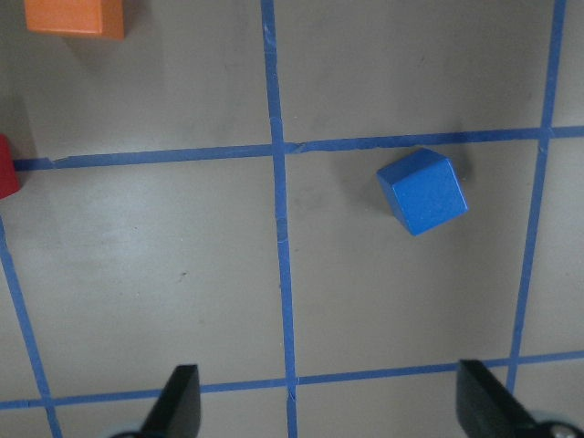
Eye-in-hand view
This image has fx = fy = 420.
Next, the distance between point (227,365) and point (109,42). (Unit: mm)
Close to 311 mm.

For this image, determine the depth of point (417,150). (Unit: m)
0.372 m.

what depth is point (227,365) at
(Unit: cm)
It's 42.8 cm away.

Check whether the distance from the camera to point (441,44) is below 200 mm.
no

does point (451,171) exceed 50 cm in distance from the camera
no

